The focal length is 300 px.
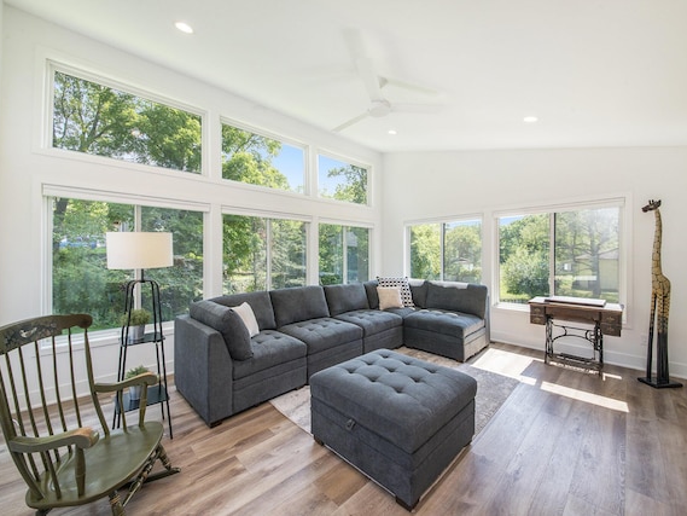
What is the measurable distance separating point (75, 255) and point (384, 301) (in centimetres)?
378

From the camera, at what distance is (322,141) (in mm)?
4891

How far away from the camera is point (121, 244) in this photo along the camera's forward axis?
2.06 m

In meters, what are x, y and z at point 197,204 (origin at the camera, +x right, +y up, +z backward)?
(-1.74, 0.63, -3.51)

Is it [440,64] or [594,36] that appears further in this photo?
[440,64]

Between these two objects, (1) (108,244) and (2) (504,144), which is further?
(2) (504,144)

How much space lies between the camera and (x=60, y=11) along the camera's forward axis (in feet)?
8.27

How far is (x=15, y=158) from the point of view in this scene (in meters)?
2.50

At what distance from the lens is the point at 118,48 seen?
2988 millimetres

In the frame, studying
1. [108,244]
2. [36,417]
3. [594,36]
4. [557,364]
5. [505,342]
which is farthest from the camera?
[505,342]

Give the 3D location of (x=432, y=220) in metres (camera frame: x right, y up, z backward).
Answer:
(1.58, 0.66, -5.27)

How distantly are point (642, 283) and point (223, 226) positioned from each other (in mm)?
5046

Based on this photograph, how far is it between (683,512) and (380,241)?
485cm

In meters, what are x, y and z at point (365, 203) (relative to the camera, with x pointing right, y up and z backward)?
(0.42, 1.07, -5.83)

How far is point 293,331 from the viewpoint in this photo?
3.31 meters

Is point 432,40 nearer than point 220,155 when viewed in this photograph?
Yes

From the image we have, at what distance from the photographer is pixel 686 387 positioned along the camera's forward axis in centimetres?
297

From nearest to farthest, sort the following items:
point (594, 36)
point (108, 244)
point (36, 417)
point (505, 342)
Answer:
point (594, 36), point (108, 244), point (36, 417), point (505, 342)

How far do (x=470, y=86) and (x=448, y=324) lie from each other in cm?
261

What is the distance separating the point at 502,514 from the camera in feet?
5.18

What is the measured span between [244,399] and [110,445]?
104 cm

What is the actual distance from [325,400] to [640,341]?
150 inches

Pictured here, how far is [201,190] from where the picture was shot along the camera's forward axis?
3.53 metres
